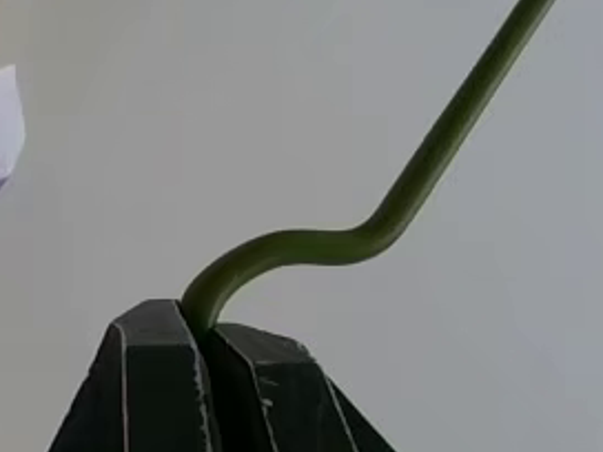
Operator: Depth estimate for the spot at pixel x=114, y=448, please.
Robot: 64 mm
Operator: Depth estimate for the spot at pixel x=129, y=417, please.
Robot: 66 mm
Operator: Where along the depth axis is the spot at pixel x=384, y=207, counting from the camera?
Robot: 107 mm
Operator: Give the depth of the spot at pixel x=373, y=229 relative to the camera.
Robot: 106 mm
Operator: Estimate the distance between the camera and the spot at pixel x=213, y=278.
Robot: 96 mm
Operator: Report the depth value at the spot at pixel x=289, y=399.
Robot: 71 mm
Operator: How far off is the spot at pixel x=74, y=158 from whoever took this picture?
Robot: 652 mm
